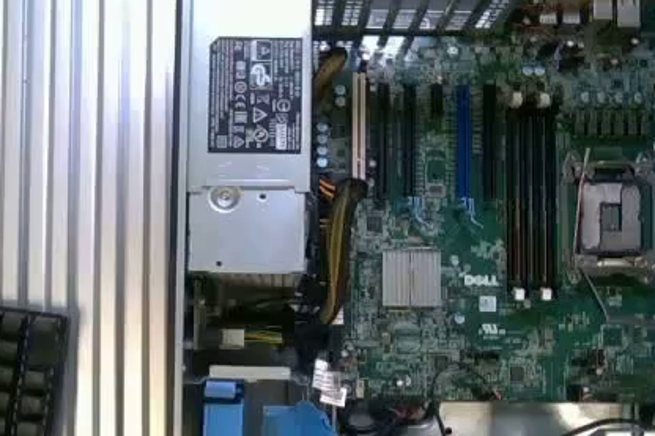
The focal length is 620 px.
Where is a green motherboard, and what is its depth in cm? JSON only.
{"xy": [495, 291], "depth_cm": 46.9}
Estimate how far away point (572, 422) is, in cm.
47.5
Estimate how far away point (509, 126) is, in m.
0.47
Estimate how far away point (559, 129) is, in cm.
47.1
